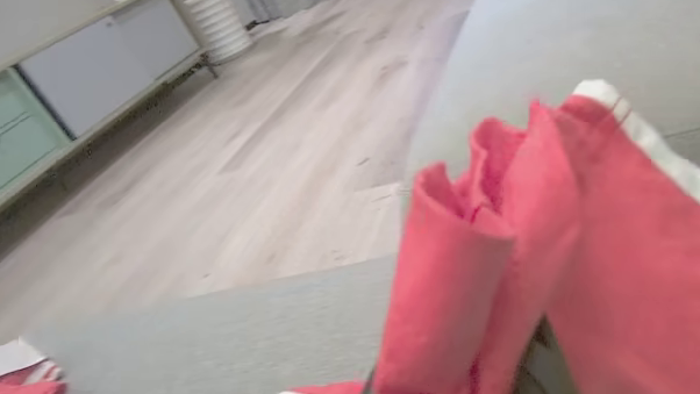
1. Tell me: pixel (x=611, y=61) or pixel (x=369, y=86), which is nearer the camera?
pixel (x=611, y=61)
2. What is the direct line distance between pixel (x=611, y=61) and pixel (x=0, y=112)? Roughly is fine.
2.2 m
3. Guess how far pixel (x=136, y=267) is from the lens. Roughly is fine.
1.5 m
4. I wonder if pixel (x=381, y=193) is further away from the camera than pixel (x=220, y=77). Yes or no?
no
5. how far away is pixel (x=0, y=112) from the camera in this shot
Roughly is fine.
2.2 m
